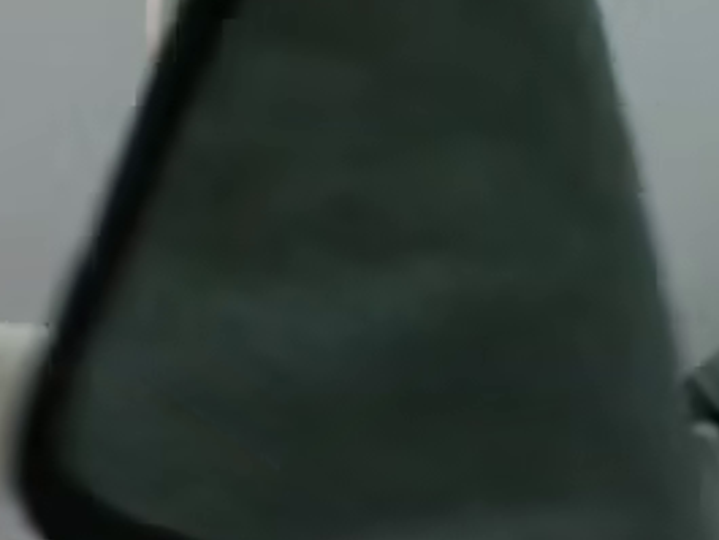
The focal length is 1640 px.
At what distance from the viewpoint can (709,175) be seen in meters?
0.805

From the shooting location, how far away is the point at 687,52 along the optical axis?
2.646ft

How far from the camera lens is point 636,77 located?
80.3 cm

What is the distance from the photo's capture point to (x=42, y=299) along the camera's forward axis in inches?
30.79

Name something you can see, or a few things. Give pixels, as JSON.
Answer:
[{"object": "towel", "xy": [402, 316]}]

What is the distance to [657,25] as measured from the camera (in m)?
0.806

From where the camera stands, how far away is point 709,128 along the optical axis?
2.642ft
